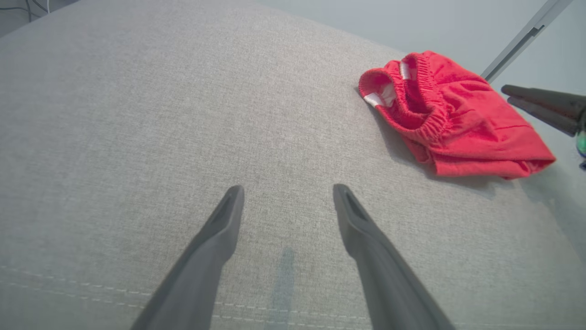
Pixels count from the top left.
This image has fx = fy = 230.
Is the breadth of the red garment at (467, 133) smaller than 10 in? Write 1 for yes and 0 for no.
1

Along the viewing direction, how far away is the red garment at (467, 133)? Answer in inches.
about 7.5 in

